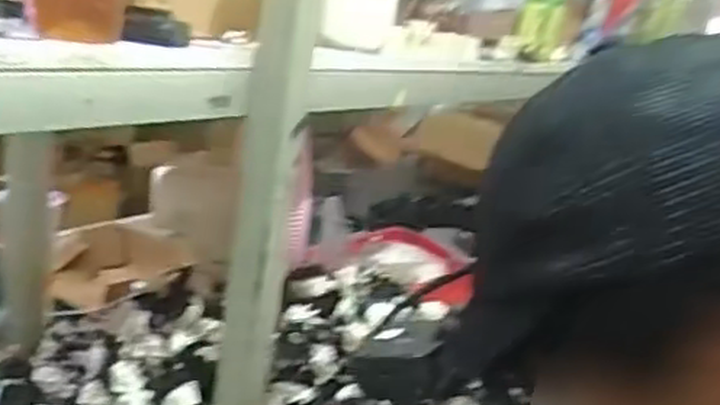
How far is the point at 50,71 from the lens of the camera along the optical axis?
0.526 m

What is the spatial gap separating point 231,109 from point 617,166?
416 millimetres

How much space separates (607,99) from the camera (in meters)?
0.397

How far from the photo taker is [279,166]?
2.403 feet

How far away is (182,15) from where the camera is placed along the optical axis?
0.755m

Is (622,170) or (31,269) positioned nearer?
(622,170)

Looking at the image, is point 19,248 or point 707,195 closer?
point 707,195

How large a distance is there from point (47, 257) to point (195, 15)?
0.378m

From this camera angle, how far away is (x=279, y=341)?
2.713ft

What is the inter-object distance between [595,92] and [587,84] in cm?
1.2

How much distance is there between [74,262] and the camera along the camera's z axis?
48.57 inches

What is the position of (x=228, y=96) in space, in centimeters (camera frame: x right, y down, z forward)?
(-11.3, -8.9, 69.0)

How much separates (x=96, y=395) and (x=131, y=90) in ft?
1.172

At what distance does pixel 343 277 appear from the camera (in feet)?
3.263

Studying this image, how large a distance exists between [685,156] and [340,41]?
0.590m

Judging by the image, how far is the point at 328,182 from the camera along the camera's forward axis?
209.4 cm

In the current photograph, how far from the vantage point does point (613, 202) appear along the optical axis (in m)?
0.390

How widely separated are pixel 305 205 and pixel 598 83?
23.38 inches

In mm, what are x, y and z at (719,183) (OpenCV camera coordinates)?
(151, -7, 369)

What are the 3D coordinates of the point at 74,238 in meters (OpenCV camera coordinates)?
(-0.447, 0.056, 1.227)
